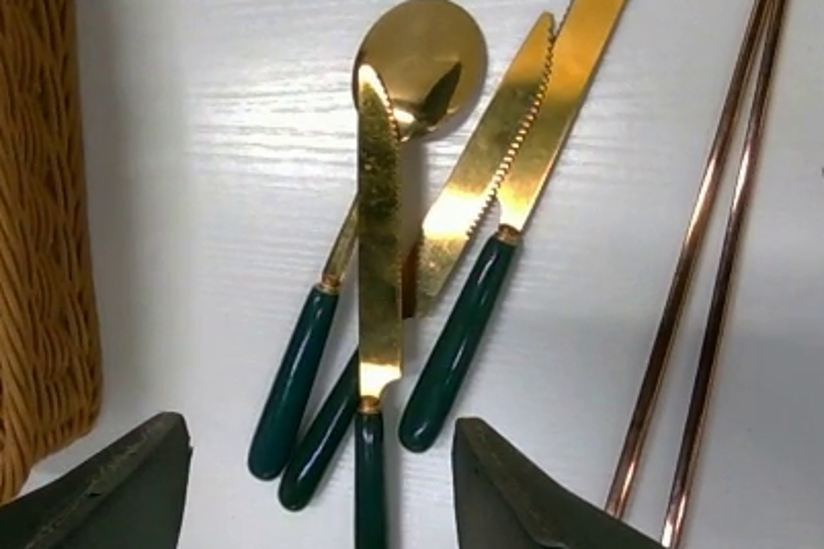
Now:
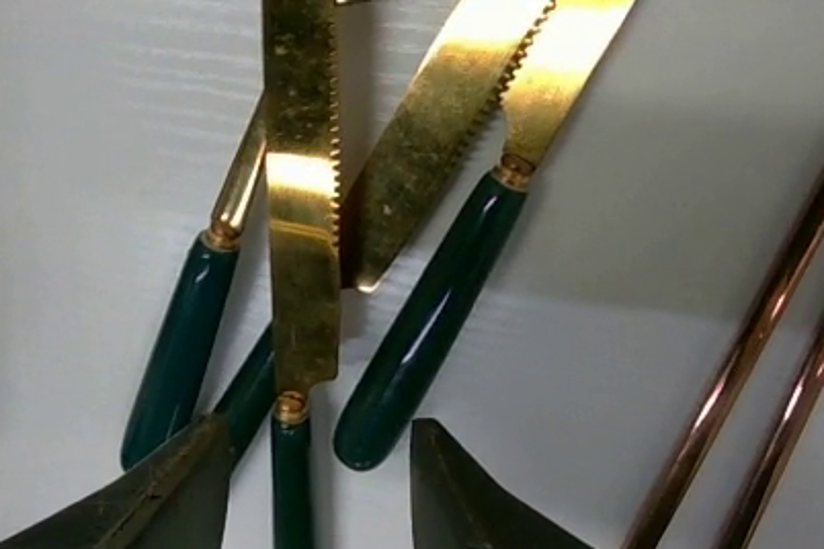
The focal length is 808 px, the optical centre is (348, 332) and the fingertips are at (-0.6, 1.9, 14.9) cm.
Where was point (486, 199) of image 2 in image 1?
[491, 254]
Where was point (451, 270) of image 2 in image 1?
[472, 301]
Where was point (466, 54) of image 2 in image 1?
[475, 170]
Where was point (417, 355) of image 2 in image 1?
[454, 364]
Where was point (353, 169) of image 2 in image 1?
[411, 238]
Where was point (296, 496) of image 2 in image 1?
[372, 481]
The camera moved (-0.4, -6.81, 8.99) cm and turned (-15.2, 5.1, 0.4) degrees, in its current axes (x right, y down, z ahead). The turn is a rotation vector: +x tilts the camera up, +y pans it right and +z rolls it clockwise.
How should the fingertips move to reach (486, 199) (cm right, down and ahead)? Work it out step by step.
Match in image 1: (491, 254)
Lens distortion: small
With the camera's turn undone = (491, 254) rotated by (15.2, -5.1, -0.4) degrees = (423, 28)
Disparity in y = 28 - 199 = -171 px
Pixels from centre = 28 - 332 = -304 px
Depth = (focal length × move down - pixels from centre × move ahead) / disparity = (808 × (-6.81) - (-304) × 8.99) / (-171) = (-5502.48 - (-2732.96)) / (-171) = -2769.52 / (-171) = 16.2 cm
Right of the camera = (x - centre x) × depth / focal length = (486 - 348) × 16.2 / 808 = 2.8 cm
Down from the camera = (y - centre y) × depth / focal length = (199 - 332) × 16.2 / 808 = -2.7 cm
From the fingertips = (right, down, depth) - fingertips = (2.8, -2.7, 16.2) - (-0.6, 1.9, 14.9) = (3.4, -4.6, 1.3) cm
If I closed now, would that point be between the fingertips? no
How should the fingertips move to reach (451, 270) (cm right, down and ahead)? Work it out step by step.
Match in image 1: (472, 301)
Lens distortion: small
With the camera's turn undone = (472, 301) rotated by (15.2, -5.1, -0.4) degrees = (402, 79)
Disparity in y = 79 - 270 = -191 px
Pixels from centre = 79 - 332 = -253 px
Depth = (focal length × move down - pixels from centre × move ahead) / disparity = (808 × (-6.81) - (-253) × 8.99) / (-191) = (-5502.48 - (-2274.47)) / (-191) = -3228.01 / (-191) = 16.9 cm
Right of the camera = (x - centre x) × depth / focal length = (451 - 348) × 16.9 / 808 = 2.2 cm
Down from the camera = (y - centre y) × depth / focal length = (270 - 332) × 16.9 / 808 = -1.3 cm
From the fingertips = (right, down, depth) - fingertips = (2.2, -1.3, 16.9) - (-0.6, 1.9, 14.9) = (2.8, -3.2, 2.0) cm
If I closed now, would that point be between the fingertips? no
